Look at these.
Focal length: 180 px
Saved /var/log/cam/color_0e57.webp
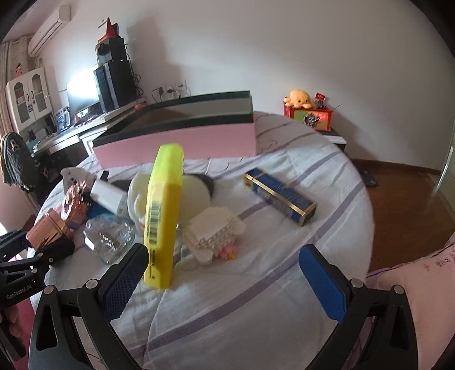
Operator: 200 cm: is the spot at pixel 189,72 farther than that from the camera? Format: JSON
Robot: {"result": false}
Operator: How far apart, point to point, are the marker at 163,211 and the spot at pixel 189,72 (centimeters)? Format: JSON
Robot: {"result_cm": 137.8}
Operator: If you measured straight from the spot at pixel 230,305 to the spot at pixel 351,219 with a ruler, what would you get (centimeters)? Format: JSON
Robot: {"result_cm": 12.6}
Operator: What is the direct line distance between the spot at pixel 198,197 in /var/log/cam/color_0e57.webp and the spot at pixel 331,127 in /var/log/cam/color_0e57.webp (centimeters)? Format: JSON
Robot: {"result_cm": 137.0}
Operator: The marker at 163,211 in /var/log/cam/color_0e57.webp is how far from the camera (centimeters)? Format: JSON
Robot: {"result_cm": 11.1}
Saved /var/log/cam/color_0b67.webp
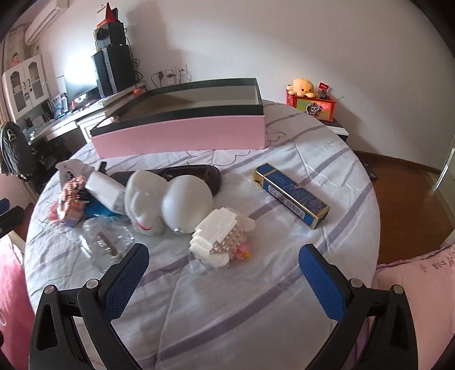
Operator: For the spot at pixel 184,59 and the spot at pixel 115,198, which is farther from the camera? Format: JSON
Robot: {"result": "spot at pixel 184,59"}
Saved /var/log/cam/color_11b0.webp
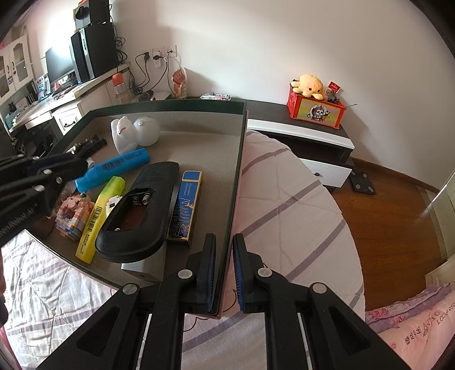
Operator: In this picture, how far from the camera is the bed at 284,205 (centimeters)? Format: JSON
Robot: {"result_cm": 18.3}
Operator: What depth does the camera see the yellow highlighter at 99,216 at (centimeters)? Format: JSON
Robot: {"result_cm": 14.8}
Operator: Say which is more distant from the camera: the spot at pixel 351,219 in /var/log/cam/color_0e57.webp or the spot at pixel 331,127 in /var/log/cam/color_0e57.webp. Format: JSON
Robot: {"result": "spot at pixel 331,127 in /var/log/cam/color_0e57.webp"}
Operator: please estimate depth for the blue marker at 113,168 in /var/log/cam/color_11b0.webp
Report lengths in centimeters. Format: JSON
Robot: {"result_cm": 18.3}
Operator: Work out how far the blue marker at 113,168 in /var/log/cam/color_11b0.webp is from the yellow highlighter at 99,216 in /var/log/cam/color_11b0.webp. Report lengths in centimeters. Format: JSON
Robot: {"result_cm": 6.3}
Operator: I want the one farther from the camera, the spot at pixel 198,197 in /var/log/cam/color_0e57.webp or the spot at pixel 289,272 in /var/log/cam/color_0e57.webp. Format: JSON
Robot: {"result": "spot at pixel 198,197 in /var/log/cam/color_0e57.webp"}
